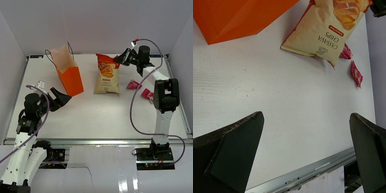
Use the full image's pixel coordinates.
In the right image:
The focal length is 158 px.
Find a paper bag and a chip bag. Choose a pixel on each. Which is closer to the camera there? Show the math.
Paper bag: pixel (234, 16), depth ≈ 21.3 cm
Chip bag: pixel (324, 34), depth ≈ 39.0 cm
Compare the depths: 21.3 < 39.0
Answer: paper bag
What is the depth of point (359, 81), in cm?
69.0
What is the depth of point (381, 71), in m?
0.837
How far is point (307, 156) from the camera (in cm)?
43.9
